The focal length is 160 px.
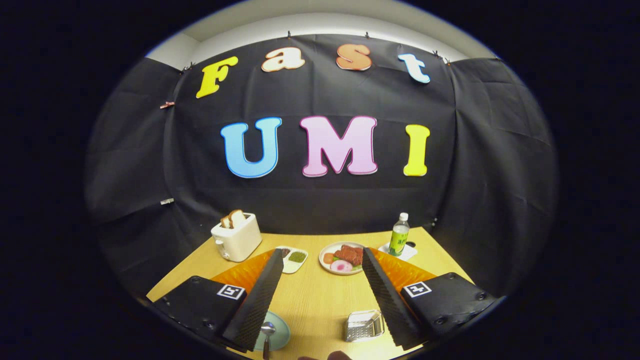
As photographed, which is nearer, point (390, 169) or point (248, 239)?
point (248, 239)

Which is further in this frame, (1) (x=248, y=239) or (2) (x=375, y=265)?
(1) (x=248, y=239)

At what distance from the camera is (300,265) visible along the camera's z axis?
0.538m

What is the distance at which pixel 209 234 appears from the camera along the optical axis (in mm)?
871

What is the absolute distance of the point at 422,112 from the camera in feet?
2.281

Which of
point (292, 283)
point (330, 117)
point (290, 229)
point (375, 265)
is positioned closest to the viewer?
point (375, 265)

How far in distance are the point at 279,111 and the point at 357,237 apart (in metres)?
0.809

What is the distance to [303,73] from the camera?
2.081ft

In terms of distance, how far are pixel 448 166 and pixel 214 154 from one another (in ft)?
4.475

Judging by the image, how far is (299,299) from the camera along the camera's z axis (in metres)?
0.376

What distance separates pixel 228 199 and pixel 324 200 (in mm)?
542

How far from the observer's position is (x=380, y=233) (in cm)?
79.7

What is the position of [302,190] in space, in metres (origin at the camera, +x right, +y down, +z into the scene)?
(-0.107, 0.023, 0.805)

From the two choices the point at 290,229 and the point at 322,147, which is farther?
the point at 290,229

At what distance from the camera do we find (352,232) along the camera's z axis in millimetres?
871

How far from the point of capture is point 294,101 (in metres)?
0.681

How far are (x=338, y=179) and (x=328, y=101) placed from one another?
0.443m

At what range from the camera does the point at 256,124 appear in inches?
27.81

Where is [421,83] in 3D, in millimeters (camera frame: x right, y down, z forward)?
(571, -692, 640)

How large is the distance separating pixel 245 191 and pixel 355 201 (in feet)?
1.897

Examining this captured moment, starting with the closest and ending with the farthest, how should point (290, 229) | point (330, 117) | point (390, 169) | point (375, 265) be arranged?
point (375, 265)
point (330, 117)
point (390, 169)
point (290, 229)

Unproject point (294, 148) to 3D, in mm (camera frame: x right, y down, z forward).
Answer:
(-137, -206, 748)

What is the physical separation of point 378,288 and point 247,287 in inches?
3.45
